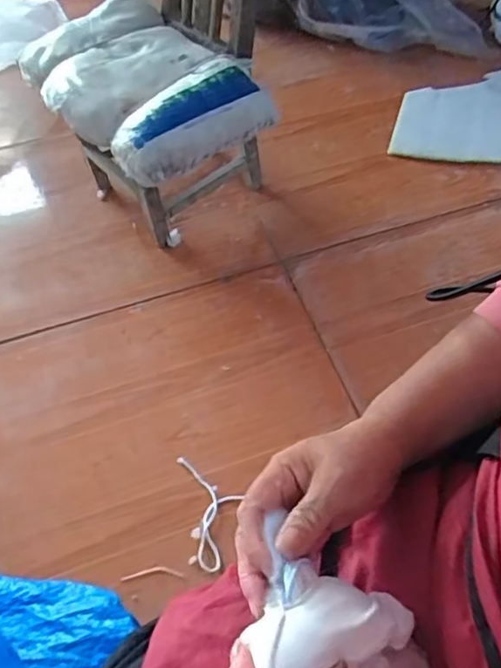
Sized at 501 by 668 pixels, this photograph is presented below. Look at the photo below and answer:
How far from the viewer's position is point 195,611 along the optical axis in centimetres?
47.4

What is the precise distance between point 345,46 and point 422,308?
2.846 ft

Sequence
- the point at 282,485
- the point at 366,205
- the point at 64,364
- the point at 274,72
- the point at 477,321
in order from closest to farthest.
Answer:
the point at 282,485 → the point at 477,321 → the point at 64,364 → the point at 366,205 → the point at 274,72

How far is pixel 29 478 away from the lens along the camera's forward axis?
3.046 ft

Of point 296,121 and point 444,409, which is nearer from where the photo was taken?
point 444,409

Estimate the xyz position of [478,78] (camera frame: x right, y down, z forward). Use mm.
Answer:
(578, -646, 1438)

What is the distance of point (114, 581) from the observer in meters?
0.830

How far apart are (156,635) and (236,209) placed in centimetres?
91.1

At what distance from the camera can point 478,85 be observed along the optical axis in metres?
1.387

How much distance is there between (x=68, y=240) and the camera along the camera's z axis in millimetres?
1214

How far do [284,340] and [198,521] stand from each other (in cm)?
33.3

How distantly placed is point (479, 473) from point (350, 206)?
89.1cm

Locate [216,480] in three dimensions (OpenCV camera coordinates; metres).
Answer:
(-0.050, 0.214, 0.897)

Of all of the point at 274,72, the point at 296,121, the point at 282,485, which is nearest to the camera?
the point at 282,485

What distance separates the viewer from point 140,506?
0.892 metres

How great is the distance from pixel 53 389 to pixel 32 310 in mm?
176

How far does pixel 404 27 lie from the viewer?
4.863ft

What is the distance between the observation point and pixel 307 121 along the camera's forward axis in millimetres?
1389

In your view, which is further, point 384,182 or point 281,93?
point 281,93

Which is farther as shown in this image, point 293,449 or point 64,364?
point 64,364

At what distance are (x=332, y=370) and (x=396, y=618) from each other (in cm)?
64.0

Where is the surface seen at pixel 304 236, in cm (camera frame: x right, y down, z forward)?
(10.7, -19.5, 117.1)

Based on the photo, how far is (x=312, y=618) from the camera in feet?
1.105
